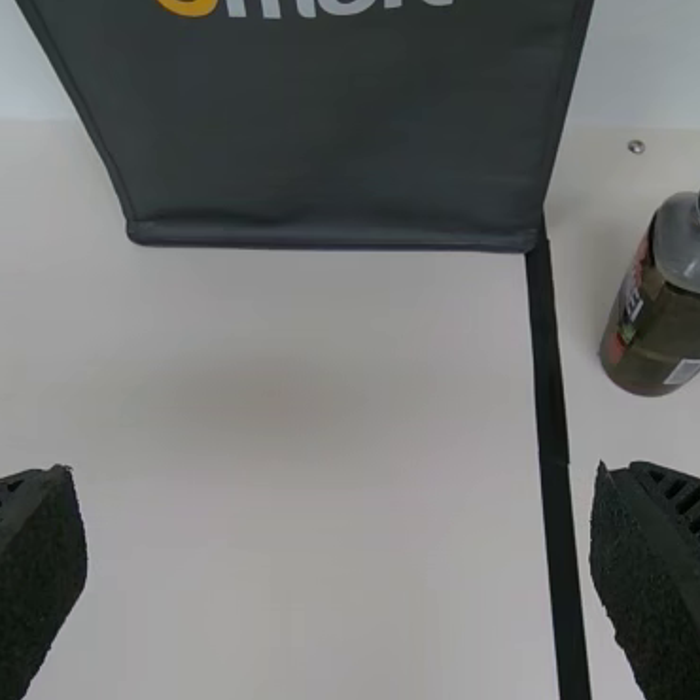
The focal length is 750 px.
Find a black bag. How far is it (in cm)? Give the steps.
Location: (258, 116)
Endpoints: (82, 118), (562, 118)
Size in pixels = 562 − 82 = 480 px
Actual size ≈ 29.3 cm
Depth = focal length × actual size ÷ size in pixels = 750 × 29.3 ÷ 480 = 45.8 cm
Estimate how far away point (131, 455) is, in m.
0.47
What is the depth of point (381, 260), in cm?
54.1
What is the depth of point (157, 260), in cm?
53.7
